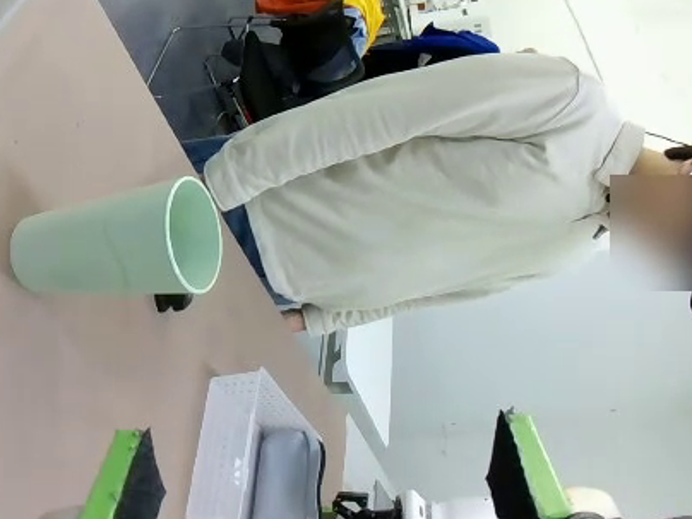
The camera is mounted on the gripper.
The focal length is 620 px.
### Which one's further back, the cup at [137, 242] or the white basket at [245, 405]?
white basket

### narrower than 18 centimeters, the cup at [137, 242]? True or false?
True.

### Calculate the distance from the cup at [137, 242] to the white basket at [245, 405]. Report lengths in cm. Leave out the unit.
39.5

